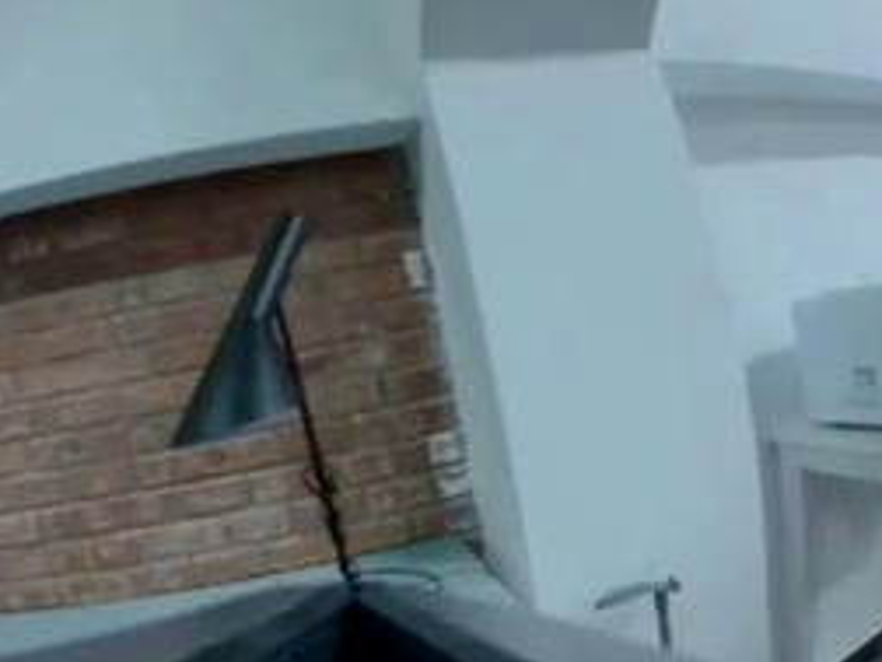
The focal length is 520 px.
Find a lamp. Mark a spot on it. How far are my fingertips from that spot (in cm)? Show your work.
Where the fingertips would meet: pixel (336, 579), depth ~ 10.7 cm
Lamp: pixel (257, 383), depth ~ 53.1 cm
Forward = object depth - fingertip depth = 53.1 - 10.7 = 42.4 cm
Right of the fingertips ~ -10.8 cm
Down from the fingertips ~ 0.0 cm
Straight-line distance = sqrt(forward**2 + right**2 + down**2) = sqrt(42.4**2 + (-10.8)**2 + 0.0**2) = 43.8 cm
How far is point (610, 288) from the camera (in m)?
0.688
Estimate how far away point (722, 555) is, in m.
0.677
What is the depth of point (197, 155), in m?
0.710
